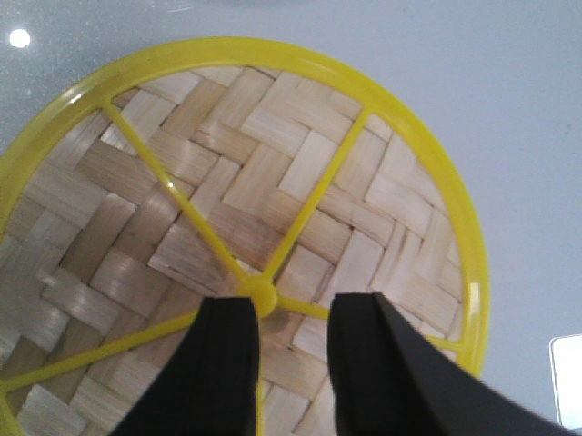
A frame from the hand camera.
deeper of the point at 318,216 and the point at 351,312 - The point at 318,216
deeper of the point at 95,401 and the point at 488,204 - The point at 488,204
deeper of the point at 366,327 and the point at 130,203 - The point at 130,203
sensor-to-point at 198,131 distance - 7.0 in
